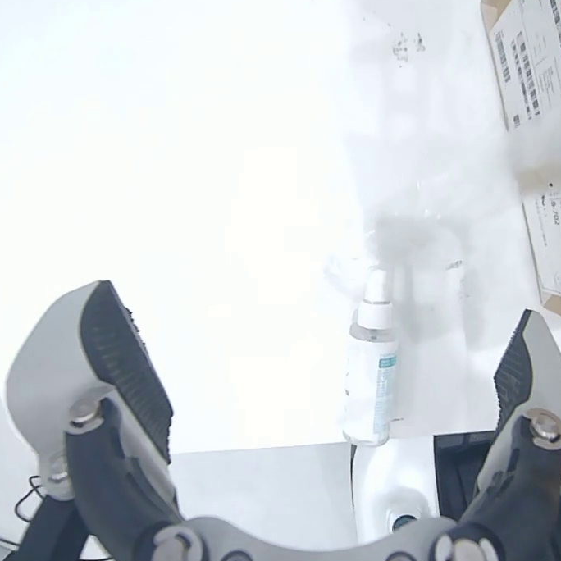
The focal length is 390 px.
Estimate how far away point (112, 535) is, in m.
0.062
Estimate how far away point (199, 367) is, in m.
0.342
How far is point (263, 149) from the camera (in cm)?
30.3
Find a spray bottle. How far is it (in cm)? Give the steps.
Pixel: (373, 371)
Edges: (364, 445), (379, 267)
Size in pixels = sqrt((379 - 364)^2 + (445 - 267)^2) = 179 px
Actual size: about 14.0 cm
Depth = focal length * actual size / size in pixels = 390 * 14.0 / 179 = 30.5 cm
